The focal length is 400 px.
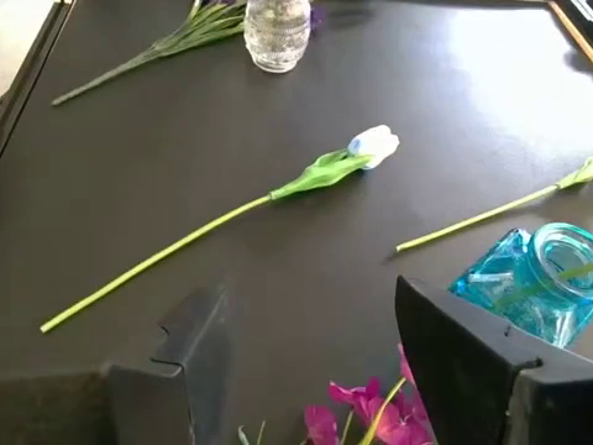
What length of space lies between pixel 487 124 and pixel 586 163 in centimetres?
10.8

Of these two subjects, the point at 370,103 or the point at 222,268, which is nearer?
the point at 222,268

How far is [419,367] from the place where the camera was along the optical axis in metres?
0.089

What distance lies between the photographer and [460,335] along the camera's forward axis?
7.3 cm

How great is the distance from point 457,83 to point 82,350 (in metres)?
0.491

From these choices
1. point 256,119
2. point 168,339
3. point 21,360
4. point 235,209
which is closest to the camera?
point 168,339

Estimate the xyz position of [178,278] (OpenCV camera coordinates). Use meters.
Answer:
(-0.092, 0.044, 0.311)

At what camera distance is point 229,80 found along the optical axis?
1.473 feet

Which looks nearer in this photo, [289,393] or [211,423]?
[211,423]

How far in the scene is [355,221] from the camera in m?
0.362

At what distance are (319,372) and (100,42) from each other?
436 mm

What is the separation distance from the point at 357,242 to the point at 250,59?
0.267 metres

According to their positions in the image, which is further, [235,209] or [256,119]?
[256,119]

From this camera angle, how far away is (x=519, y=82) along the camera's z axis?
0.518m

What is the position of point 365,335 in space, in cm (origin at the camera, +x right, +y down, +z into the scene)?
(5.2, 8.6, 30.4)

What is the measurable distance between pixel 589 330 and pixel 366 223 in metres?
0.203

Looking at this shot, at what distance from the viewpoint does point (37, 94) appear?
0.403 meters

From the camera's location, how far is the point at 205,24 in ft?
1.612

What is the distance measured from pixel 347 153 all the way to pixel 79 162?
0.249m

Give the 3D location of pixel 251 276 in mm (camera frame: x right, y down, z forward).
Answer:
(-36, 43, 320)

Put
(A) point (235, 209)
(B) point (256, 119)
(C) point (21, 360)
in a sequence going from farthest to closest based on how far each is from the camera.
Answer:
(B) point (256, 119) → (A) point (235, 209) → (C) point (21, 360)

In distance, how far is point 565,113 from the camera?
49.2cm

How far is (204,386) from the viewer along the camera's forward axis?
7.3cm
